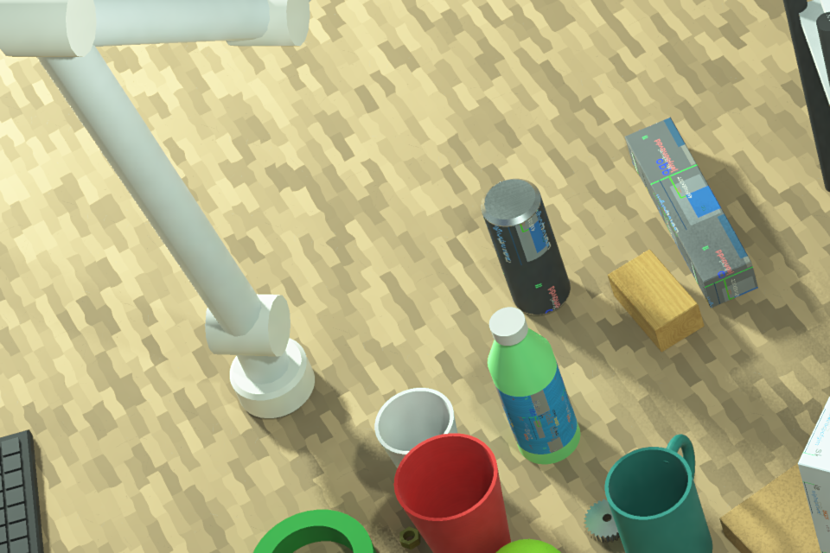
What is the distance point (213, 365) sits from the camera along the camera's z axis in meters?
2.858

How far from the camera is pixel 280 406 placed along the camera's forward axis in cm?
278.6

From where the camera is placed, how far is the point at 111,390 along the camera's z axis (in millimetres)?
2869

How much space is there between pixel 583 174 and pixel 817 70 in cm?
29.1

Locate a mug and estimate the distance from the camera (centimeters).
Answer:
[658,500], 261.3 centimeters

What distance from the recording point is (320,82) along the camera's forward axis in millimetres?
3048

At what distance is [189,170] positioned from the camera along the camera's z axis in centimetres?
301.7

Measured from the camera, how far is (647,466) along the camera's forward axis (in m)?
2.575

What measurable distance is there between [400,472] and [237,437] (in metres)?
0.255

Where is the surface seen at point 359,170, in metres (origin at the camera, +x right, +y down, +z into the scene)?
(-0.052, -0.100, 2.963)

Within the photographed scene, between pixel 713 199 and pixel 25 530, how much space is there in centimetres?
67.2

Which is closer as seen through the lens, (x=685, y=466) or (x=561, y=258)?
(x=685, y=466)

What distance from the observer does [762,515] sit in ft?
8.456

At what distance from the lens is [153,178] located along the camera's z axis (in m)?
2.511

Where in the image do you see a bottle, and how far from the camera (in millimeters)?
[531, 390], 2617 millimeters

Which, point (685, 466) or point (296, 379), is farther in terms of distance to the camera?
point (296, 379)

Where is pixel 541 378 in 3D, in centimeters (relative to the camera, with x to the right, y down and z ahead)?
(10.5, 8.4, 261.3)

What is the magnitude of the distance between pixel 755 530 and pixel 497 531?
21.1 cm
